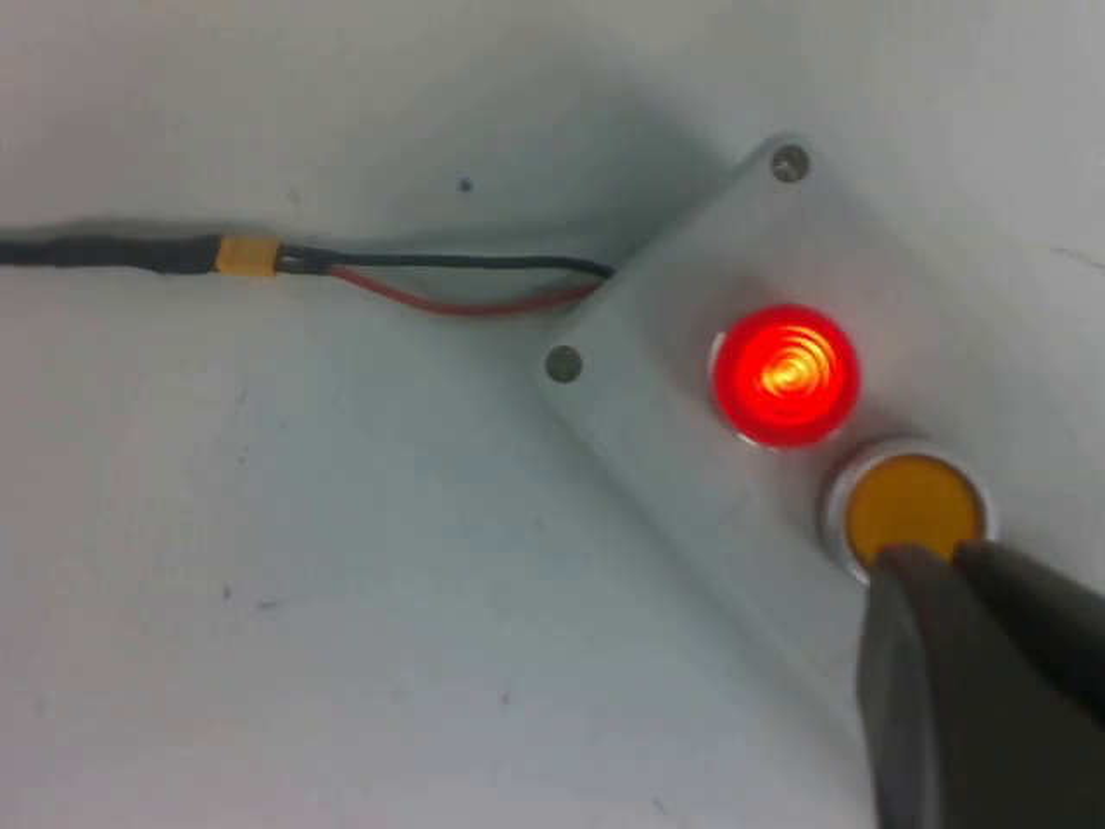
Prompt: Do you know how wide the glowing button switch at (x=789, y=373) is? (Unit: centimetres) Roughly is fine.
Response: 3

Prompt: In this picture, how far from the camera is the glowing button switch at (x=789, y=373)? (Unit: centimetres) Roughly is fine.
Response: 19

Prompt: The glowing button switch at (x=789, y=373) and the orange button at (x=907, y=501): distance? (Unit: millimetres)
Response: 33

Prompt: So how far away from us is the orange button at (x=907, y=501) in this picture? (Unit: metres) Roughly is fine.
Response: 0.20

